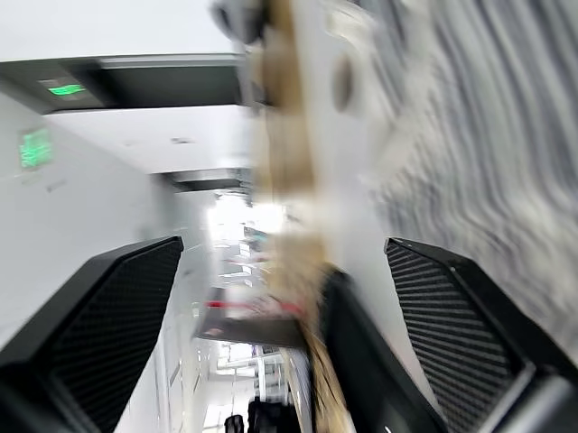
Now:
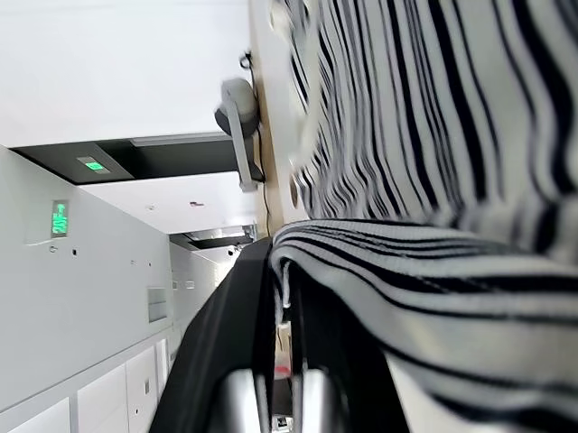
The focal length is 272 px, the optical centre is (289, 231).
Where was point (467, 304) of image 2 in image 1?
out of view
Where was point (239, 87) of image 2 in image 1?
out of view
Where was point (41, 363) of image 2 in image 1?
[27, 301]
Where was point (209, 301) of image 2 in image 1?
on the gripper
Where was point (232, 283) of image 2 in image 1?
on the gripper
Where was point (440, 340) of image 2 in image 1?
out of view
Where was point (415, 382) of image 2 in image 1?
out of view
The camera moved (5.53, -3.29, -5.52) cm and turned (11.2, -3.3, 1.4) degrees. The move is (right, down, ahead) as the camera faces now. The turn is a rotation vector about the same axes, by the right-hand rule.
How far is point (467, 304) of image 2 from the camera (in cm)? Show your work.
Same point in image 1: out of view, so can't triangulate
Depth by eye ≈ 6.9 cm
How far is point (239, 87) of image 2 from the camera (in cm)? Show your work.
Same point in image 1: out of view, so can't triangulate
Depth by eye ≈ 62.2 cm
